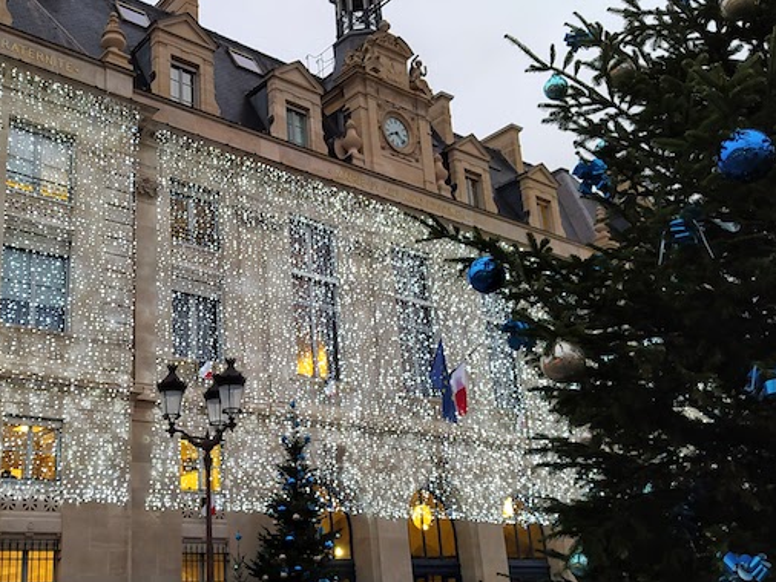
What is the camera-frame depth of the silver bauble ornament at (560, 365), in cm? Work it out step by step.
Opposite edges: (546, 378), (579, 348)
Actual size parallel to the image plane: about 27.7 cm
Size in pixels = sqrt((579 - 546)^2 + (378 - 348)^2) = 45 px
Focal length: about 850 px
Distance from the camera = focal length * actual size / size in pixels = 850 * 27.7 / 45 = 523.2 cm
